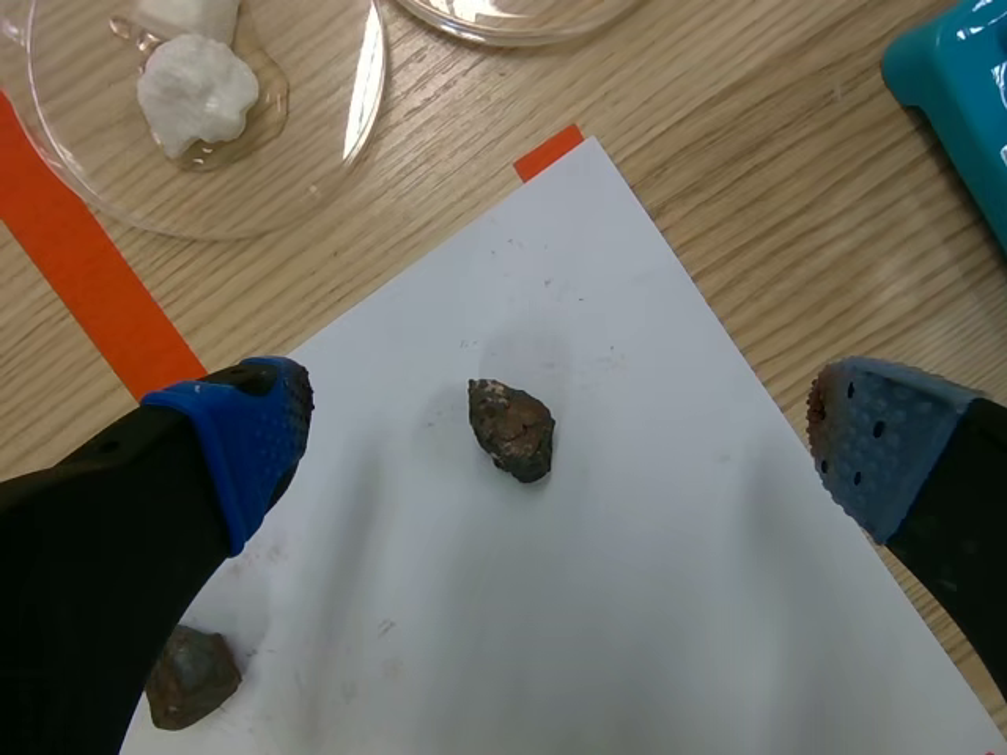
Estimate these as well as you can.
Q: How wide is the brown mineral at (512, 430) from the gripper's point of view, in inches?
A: 0.7 in
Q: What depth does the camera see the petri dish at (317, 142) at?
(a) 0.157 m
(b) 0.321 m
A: a
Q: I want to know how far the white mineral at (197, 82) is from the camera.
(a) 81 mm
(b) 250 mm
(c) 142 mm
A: c
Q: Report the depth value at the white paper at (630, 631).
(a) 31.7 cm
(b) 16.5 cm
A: b
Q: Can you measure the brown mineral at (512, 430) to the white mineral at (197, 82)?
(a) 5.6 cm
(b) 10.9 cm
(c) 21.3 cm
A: b
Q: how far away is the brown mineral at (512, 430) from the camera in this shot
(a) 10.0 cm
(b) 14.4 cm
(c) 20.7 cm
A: b
